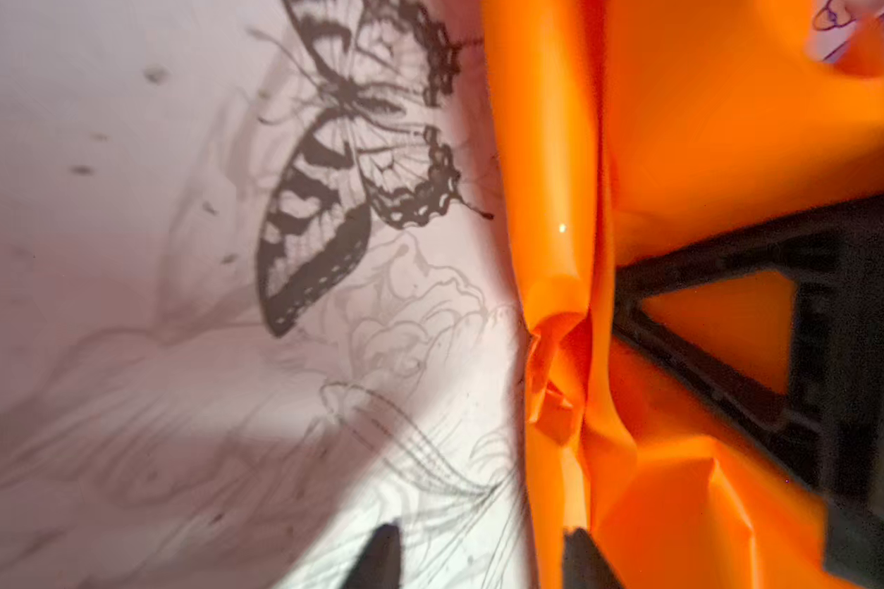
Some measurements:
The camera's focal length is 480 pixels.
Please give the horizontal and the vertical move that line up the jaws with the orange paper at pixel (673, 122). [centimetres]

4.4 centimetres to the right, then 7.1 centimetres up

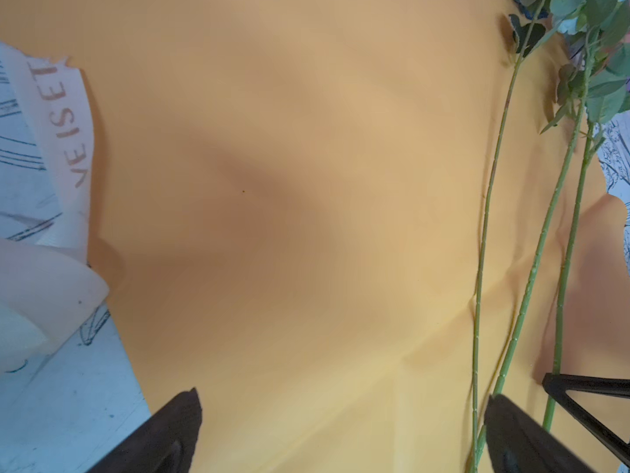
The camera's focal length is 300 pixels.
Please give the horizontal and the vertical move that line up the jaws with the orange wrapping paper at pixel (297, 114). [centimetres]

2.4 centimetres to the left, then 7.2 centimetres up

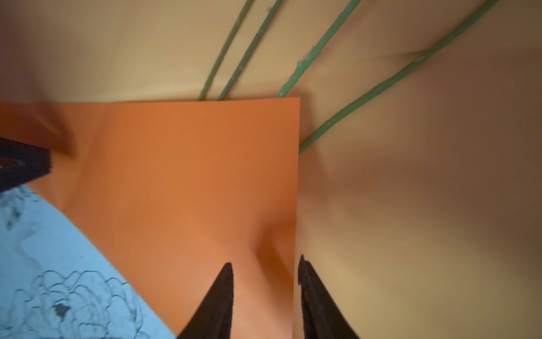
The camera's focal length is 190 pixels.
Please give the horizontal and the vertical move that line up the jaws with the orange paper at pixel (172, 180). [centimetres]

7.1 centimetres to the left, then 1.1 centimetres up

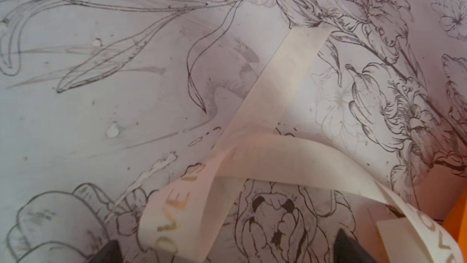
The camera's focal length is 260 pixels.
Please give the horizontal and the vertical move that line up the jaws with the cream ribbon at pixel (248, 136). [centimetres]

1.2 centimetres to the right, then 0.7 centimetres up

